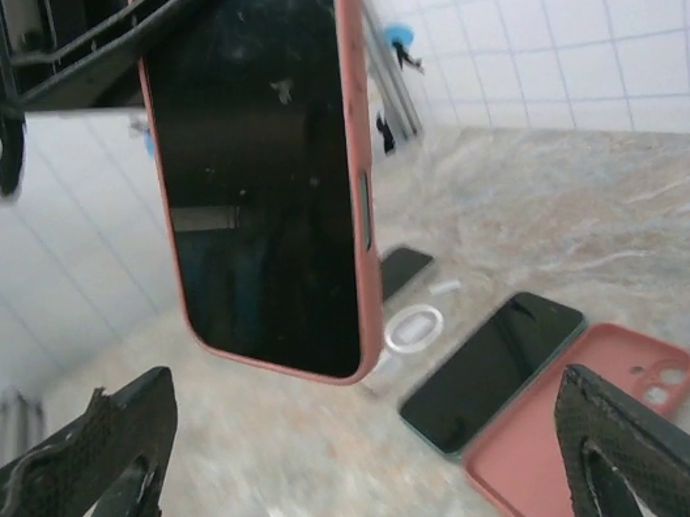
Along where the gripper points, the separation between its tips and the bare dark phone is 21.4 cm.
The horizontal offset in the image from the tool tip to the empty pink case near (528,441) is 10.3 cm right.
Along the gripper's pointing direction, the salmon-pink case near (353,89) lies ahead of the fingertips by 5.6 cm.
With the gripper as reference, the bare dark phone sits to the right.
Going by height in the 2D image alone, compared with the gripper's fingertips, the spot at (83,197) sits higher.
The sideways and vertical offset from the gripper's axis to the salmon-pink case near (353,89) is 0.4 cm left and 4.4 cm up.
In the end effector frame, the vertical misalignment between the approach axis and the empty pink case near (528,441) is 19.6 cm down.
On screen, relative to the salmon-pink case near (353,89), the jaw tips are lower.
